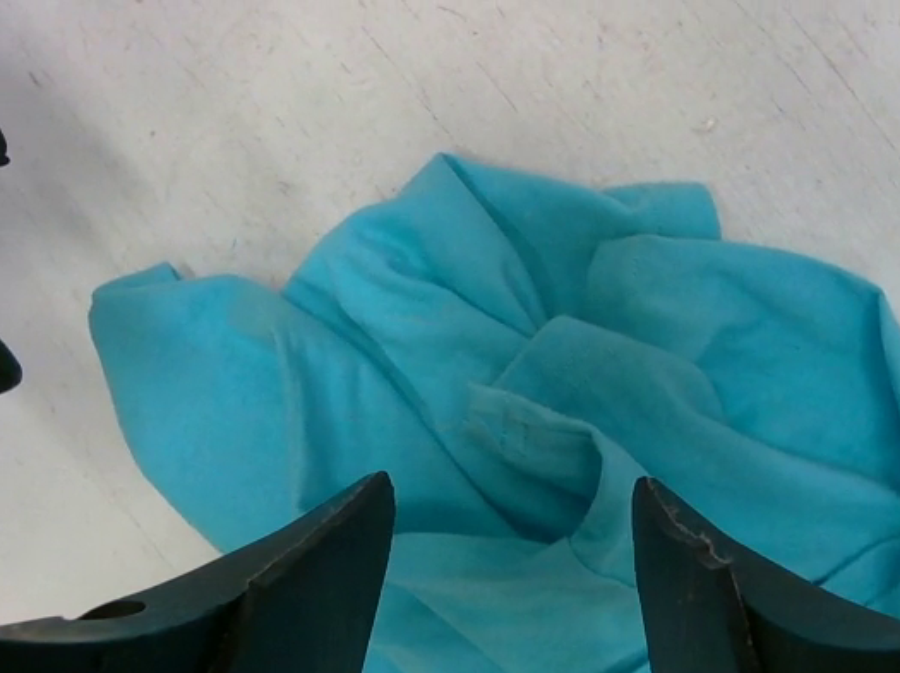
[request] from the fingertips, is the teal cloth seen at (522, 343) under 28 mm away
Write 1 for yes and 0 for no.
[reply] 0
